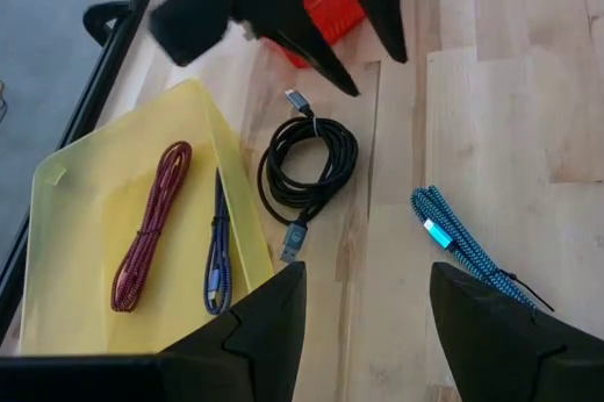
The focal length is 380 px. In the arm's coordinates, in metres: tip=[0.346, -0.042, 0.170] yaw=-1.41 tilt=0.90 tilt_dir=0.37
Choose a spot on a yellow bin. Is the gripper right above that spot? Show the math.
Yellow bin: at (93, 179)
Going straight down, the gripper lands at: (415, 361)
Error right in the picture ≈ -0.311 m
Error up in the picture ≈ 0.188 m
Picture right, in the arm's axes = (cos(yaw), sin(yaw)) = (cos(-1.41), sin(-1.41)) = (0.160, -0.987)
Picture up, in the arm's axes = (-sin(yaw), cos(yaw)) = (0.987, 0.160)
Move = error right × picture right + error up × picture up = -0.311 × (0.160, -0.987) + 0.188 × (0.987, 0.160) = (0.136, 0.337) m
Target = tip + move = (0.346, -0.042) + (0.136, 0.337) = (0.482, 0.295) m
Distance to move = √(0.136² + 0.337²) = 0.363 m
Lined up (within 0.02 m)? 0.363 ≥ 0.02, so no
